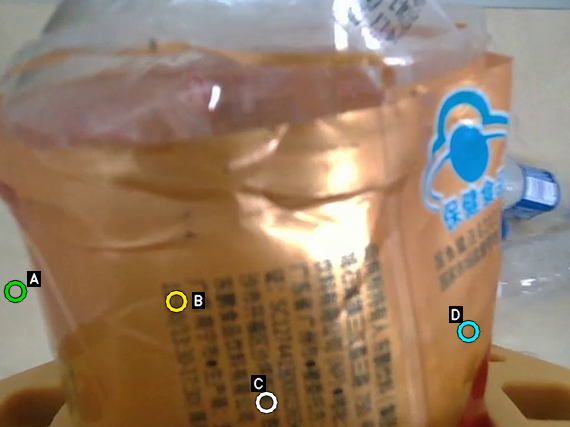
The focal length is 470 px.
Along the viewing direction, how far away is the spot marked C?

2.0 inches

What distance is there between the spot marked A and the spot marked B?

15.9 inches

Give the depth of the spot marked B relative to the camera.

2.0 inches

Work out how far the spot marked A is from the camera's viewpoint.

15.4 inches

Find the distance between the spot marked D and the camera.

2.4 inches

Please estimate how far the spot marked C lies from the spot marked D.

1.1 inches

